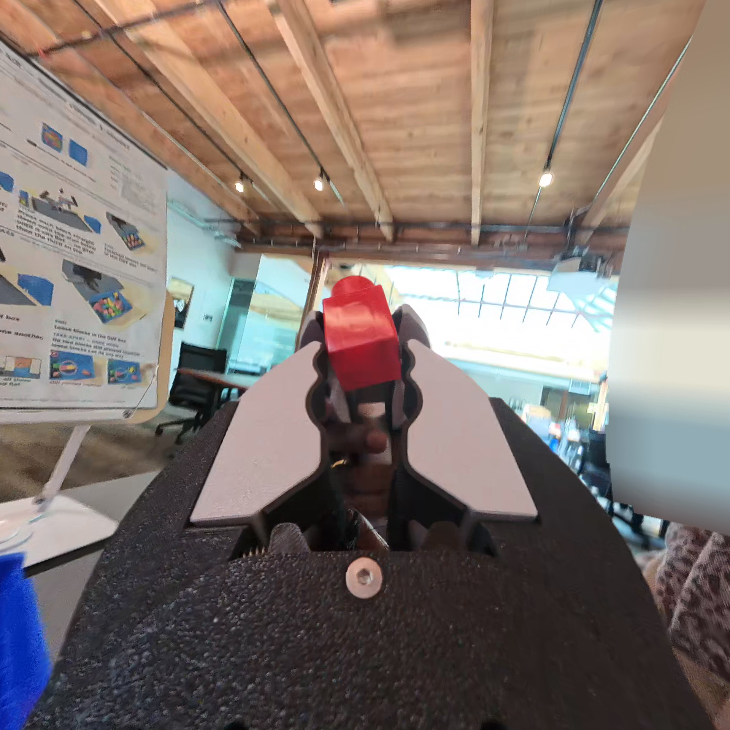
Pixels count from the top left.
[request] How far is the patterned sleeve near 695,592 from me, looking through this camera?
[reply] around 216 mm
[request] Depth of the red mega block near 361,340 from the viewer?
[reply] around 126 mm
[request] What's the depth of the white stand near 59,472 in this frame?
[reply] around 427 mm
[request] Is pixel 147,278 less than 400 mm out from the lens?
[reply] no
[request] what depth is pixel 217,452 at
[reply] around 77 mm
